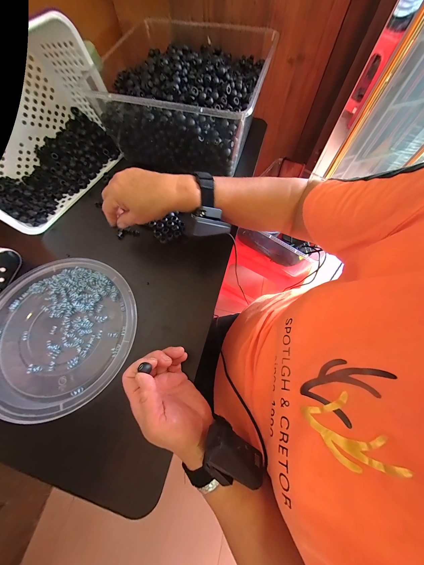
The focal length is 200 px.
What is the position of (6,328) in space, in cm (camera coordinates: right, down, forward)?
(-32.6, 7.3, 31.6)

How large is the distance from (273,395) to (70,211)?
1.647 ft

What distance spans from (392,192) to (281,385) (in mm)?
224

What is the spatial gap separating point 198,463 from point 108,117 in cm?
54.9

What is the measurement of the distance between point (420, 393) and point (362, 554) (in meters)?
0.111

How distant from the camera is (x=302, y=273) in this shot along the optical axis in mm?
634

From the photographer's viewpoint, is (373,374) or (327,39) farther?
(327,39)

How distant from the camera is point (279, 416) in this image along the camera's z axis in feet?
0.688

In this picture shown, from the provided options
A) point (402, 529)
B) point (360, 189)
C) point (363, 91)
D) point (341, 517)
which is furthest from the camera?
point (363, 91)

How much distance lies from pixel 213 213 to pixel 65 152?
0.386 metres

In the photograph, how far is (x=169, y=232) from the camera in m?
0.376

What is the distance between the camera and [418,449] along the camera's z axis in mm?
131

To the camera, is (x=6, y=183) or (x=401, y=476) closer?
(x=401, y=476)

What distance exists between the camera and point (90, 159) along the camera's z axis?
42.9cm

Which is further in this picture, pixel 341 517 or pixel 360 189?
pixel 360 189

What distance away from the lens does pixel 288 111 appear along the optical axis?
0.601 metres

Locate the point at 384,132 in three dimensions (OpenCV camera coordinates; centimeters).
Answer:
(52.5, -45.7, 60.6)

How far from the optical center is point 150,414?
0.684ft

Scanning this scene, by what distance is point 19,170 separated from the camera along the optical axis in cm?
40.5

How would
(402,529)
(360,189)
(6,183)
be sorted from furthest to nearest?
1. (6,183)
2. (360,189)
3. (402,529)

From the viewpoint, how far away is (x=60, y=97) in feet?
1.356

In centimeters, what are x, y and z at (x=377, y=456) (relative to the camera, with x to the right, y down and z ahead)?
(12.1, 12.8, 14.6)

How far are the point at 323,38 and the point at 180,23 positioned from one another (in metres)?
0.311
